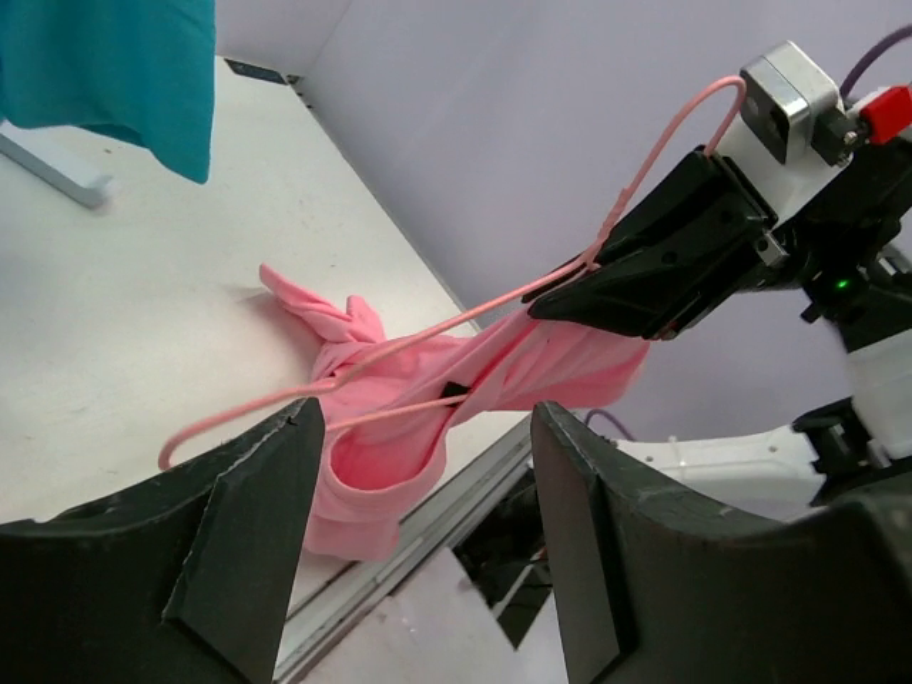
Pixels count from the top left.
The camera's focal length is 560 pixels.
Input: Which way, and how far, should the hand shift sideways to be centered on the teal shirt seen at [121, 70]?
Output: Left 6.5 inches.
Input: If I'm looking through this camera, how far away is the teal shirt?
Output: Approx. 11.3 inches.
